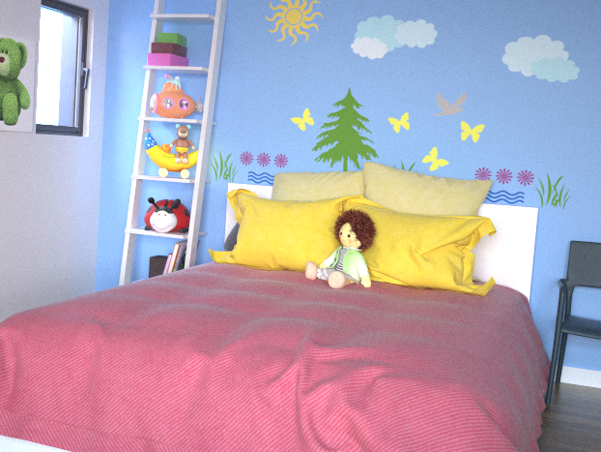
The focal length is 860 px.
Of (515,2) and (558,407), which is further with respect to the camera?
(515,2)

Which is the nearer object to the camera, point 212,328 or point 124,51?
point 212,328

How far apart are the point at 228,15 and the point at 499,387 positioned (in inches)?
108

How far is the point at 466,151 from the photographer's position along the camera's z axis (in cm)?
420

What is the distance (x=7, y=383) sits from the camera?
2.49 m

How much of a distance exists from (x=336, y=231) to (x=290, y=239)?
237 millimetres

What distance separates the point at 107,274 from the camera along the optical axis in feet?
15.9

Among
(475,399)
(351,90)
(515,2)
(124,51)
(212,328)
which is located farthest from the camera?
(124,51)

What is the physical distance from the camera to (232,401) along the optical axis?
229cm

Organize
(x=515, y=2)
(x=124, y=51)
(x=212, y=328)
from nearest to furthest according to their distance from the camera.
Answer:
(x=212, y=328) < (x=515, y=2) < (x=124, y=51)

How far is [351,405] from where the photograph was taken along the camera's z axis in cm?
219

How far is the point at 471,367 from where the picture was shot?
2.46 meters

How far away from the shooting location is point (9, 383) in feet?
8.18

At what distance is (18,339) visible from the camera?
8.33ft

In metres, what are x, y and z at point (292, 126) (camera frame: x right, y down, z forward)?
(-0.04, -0.52, 4.45)

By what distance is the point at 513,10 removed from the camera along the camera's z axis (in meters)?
4.09

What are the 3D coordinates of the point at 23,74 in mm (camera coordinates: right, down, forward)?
(-1327, -728, 4009)

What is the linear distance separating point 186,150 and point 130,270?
0.71m

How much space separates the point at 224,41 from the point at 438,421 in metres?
2.89

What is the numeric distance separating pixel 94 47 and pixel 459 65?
1.95 m

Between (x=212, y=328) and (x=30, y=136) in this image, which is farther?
(x=30, y=136)

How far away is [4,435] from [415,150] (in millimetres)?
2526

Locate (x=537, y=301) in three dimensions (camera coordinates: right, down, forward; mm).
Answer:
(1114, 355, 4143)
